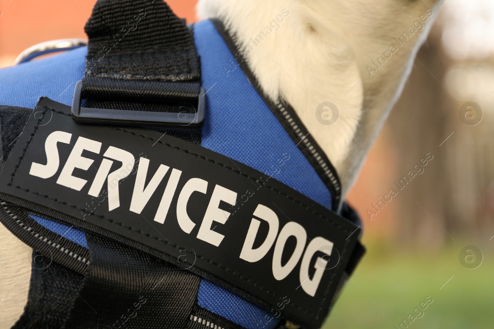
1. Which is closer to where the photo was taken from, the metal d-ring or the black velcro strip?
The black velcro strip.
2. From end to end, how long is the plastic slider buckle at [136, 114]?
56 mm.
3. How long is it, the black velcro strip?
148 mm.
